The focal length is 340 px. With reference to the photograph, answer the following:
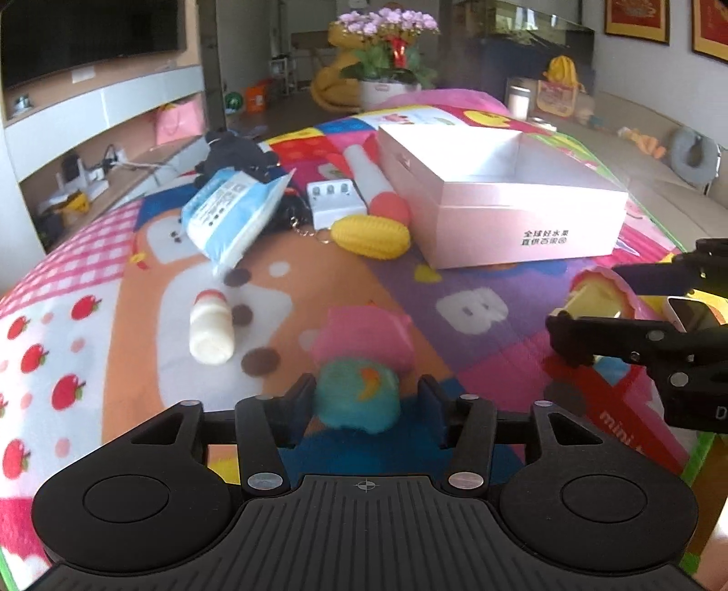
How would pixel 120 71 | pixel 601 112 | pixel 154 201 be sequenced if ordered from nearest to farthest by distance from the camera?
pixel 154 201
pixel 120 71
pixel 601 112

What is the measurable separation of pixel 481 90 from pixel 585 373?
2399mm

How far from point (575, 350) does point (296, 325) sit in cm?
16.1

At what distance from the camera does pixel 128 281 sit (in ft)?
0.797

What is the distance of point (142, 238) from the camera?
296 millimetres

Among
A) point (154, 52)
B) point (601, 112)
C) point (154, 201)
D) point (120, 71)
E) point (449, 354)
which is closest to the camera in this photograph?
point (449, 354)

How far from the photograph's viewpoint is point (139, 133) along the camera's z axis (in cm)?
158.1

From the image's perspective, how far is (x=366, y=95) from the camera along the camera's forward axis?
118.8 cm

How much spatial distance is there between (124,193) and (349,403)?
1.612 metres

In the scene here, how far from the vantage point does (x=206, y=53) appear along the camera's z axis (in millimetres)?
1801

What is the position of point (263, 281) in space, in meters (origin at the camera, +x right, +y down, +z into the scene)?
(-0.074, -0.013, 0.240)

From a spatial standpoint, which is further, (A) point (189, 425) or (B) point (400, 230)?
(B) point (400, 230)

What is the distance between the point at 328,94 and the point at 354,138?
1.551 meters

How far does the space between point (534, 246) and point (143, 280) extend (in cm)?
32.4

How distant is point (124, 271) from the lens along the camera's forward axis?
0.835ft

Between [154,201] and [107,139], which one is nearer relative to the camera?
[154,201]

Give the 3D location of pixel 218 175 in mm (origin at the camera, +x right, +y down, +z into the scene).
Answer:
(-131, -110, 269)

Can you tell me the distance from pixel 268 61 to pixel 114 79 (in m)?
4.270

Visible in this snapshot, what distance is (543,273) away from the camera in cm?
24.7

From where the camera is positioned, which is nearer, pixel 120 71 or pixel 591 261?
pixel 591 261

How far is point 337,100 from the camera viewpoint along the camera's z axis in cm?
174.4

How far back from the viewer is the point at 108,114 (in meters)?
0.983

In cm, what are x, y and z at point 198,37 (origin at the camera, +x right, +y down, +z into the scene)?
(-114.4, -180.5, 160.4)
